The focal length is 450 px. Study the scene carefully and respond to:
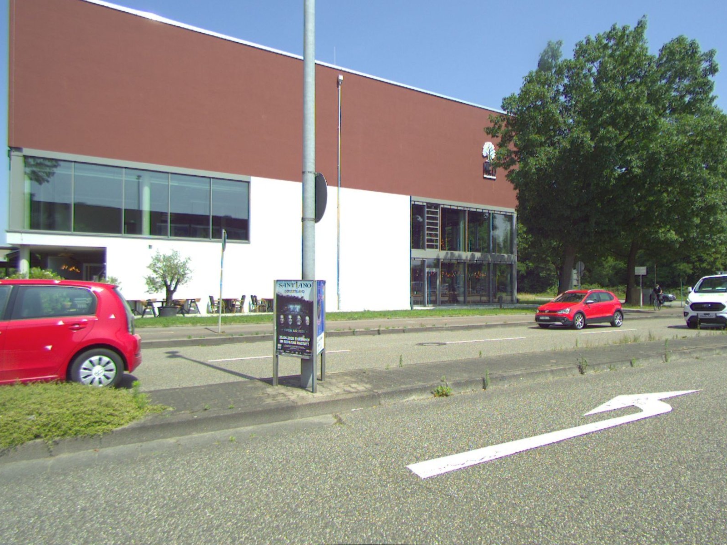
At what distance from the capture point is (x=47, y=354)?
5.52 m

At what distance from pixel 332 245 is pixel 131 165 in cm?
1128

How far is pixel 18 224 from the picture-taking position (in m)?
19.9

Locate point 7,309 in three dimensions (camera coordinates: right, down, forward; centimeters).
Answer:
(-425, 42, 542)

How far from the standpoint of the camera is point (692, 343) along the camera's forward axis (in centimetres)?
904

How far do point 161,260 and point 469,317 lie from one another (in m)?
15.2

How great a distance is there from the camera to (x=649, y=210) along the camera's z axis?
83.8 ft

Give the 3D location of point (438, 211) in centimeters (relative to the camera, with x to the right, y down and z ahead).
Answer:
(527, -409, 3123)

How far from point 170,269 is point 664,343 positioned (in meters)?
17.4

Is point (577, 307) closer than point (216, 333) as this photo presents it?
No

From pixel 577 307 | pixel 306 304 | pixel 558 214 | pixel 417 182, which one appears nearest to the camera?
pixel 306 304

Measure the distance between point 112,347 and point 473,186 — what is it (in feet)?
99.0

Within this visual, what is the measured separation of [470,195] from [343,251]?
11.2 metres

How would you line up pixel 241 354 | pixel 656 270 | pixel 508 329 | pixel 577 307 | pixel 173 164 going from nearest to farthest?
pixel 241 354 → pixel 508 329 → pixel 577 307 → pixel 173 164 → pixel 656 270

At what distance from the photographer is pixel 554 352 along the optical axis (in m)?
7.80

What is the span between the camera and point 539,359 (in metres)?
7.02

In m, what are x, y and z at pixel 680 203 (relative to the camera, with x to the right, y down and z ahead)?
(18.41, -3.83, 25.66)

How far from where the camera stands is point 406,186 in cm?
2991

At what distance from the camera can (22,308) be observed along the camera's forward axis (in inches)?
257

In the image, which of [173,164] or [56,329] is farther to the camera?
[173,164]

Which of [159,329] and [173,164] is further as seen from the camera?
[173,164]

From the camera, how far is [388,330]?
1535 centimetres

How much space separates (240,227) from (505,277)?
26.2 metres
